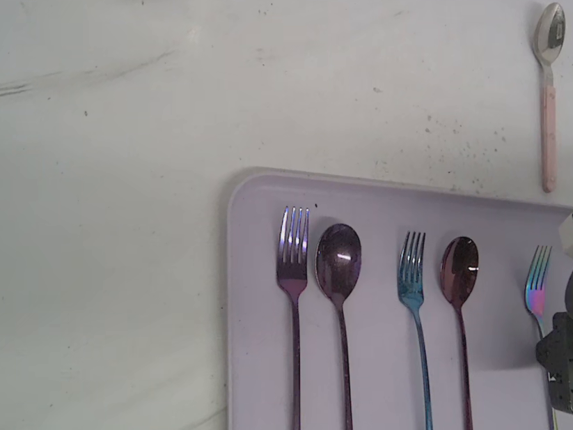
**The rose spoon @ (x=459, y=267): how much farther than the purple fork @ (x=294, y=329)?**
Roughly 5 centimetres

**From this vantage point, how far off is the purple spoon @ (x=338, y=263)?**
Roughly 34 centimetres

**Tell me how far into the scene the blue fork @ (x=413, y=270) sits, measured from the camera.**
Roughly 38 centimetres

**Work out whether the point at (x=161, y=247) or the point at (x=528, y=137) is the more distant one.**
The point at (x=528, y=137)

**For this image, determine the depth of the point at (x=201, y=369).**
Roughly 31 centimetres

